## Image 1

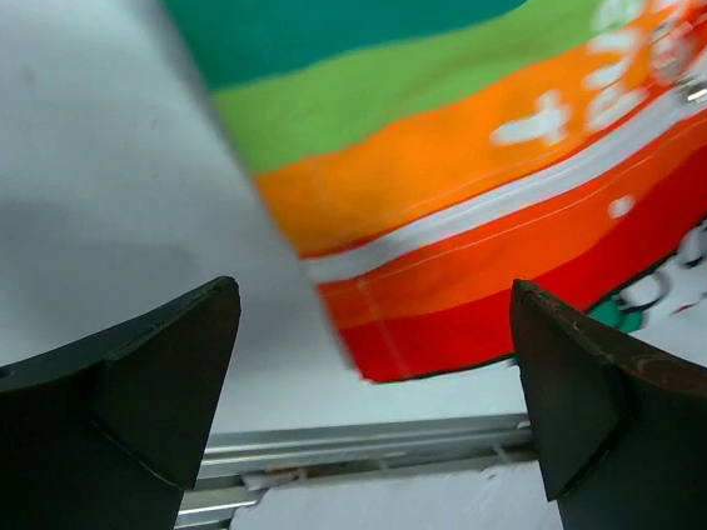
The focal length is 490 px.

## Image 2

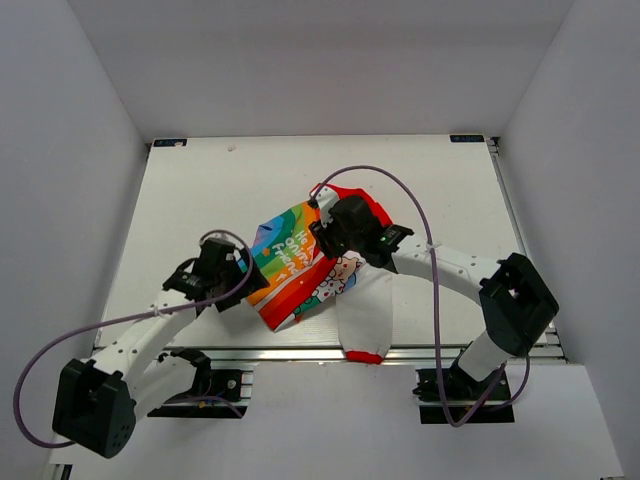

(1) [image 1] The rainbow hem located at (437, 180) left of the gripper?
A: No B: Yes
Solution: A: No
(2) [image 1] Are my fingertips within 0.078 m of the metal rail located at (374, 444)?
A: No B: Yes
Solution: A: No
